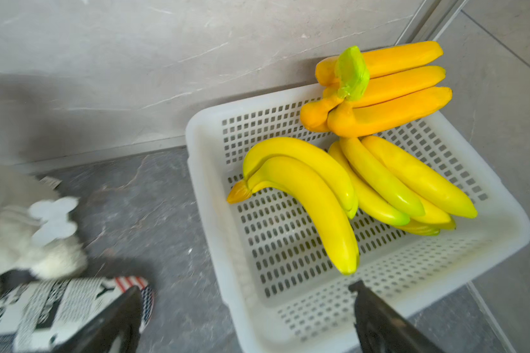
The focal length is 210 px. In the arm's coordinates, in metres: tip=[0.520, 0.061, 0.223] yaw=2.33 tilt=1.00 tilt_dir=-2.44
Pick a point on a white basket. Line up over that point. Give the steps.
White basket: at (204, 187)
Spot straight below the gripper: (242, 302)
Error right in the picture ≈ -0.043 m
Error up in the picture ≈ 0.096 m
Picture right, in the arm's axes = (cos(yaw), sin(yaw)) = (cos(2.33), sin(2.33)) = (-0.688, 0.725)
Picture up, in the arm's axes = (-sin(yaw), cos(yaw)) = (-0.725, -0.688)
Move = error right × picture right + error up × picture up = -0.043 × (-0.688, 0.725) + 0.096 × (-0.725, -0.688) = (-0.040, -0.097) m
Goal = tip + move = (0.520, 0.061) + (-0.040, -0.097) = (0.480, -0.036) m
Distance to move = √((-0.040)² + (-0.097)²) = 0.105 m
Lined up already (within 0.02 m)? 0.105 ≥ 0.02, so no
